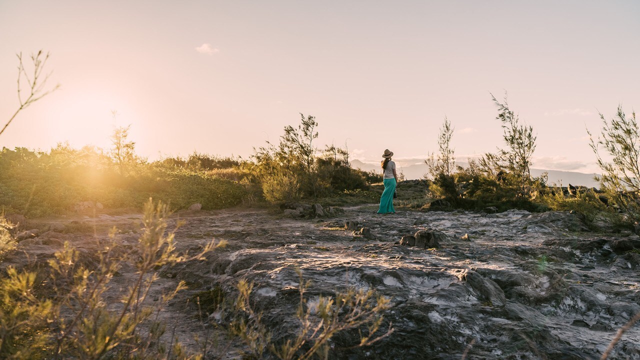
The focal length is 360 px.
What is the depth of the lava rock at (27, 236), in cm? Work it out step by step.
Edge pixels: (16, 237), (39, 231)
True size ≈ 40.3 cm
Size in the image = √((39 − 16)² + (237 − 231)²) = 24 px
Depth = focal length × true size / size in the image = 360 × 40.3 / 24 = 604.5 cm
